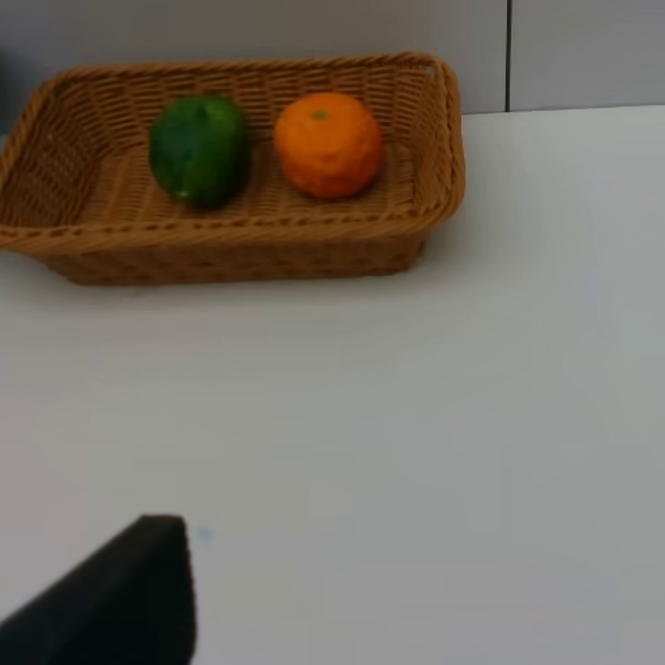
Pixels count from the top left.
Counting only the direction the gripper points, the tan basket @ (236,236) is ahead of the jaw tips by 0.372m.
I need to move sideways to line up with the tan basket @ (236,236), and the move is 0.122m left.
